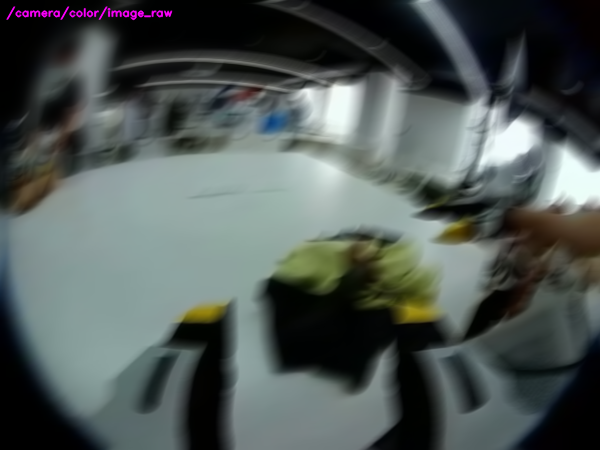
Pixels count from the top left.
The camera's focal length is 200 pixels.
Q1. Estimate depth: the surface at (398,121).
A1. 446.0cm.

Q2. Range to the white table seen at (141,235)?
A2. 26.7cm.

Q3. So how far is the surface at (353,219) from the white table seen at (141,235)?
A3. 45.6cm.

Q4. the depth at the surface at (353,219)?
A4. 46.1cm.

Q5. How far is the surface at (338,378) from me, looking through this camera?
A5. 14.7cm.

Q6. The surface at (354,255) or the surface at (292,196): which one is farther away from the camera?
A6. The surface at (292,196).

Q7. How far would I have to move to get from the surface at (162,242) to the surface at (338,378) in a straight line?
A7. 32.4cm.

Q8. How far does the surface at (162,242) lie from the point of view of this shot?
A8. 27.0cm.

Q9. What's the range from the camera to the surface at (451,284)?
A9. 28.9cm.

